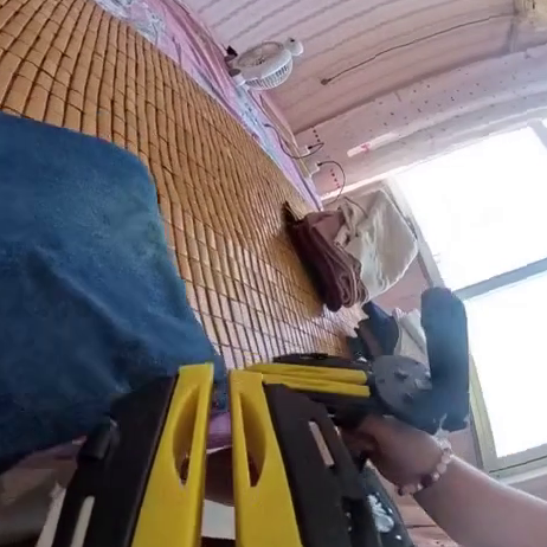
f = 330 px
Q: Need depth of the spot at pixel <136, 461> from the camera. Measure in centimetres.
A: About 6.7 centimetres
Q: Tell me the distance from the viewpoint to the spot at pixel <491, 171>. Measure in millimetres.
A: About 2308 millimetres
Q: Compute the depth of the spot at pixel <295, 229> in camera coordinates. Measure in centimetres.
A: About 104.8 centimetres
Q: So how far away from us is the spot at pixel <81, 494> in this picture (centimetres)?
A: About 5.5 centimetres
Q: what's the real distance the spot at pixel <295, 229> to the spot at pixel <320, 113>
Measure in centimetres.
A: About 221.9 centimetres
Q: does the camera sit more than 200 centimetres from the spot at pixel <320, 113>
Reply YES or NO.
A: YES
